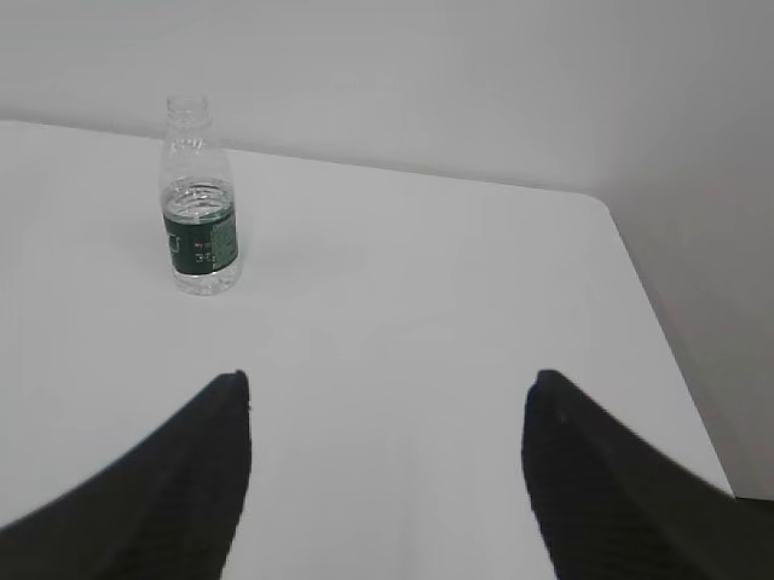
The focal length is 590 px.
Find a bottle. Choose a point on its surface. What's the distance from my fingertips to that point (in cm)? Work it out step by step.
Where the fingertips would meet: at (383, 392), depth: about 12.1 cm
Bottle: at (195, 180), depth: about 47.8 cm
Ahead = object depth - fingertip depth = 47.8 - 12.1 = 35.7 cm
Right of the fingertips: about -15.5 cm
Down from the fingertips: about -9.6 cm
Distance = sqrt(ahead^2 + right^2 + down^2) = sqrt(35.7^2 + (-15.5)^2 + (-9.6)^2) = 40.1 cm
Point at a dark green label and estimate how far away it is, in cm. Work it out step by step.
Location: (202, 248)
Edges: (169, 246), (236, 240)
Apparent size = sqrt((236 - 169)^2 + (246 - 240)^2) = 67 px
Physical size: about 5.6 cm
Distance = focal length * physical size / apparent size = 590 * 5.6 / 67 = 49.3 cm
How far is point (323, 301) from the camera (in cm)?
54.7
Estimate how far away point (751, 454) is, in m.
1.038
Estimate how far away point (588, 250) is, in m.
0.656
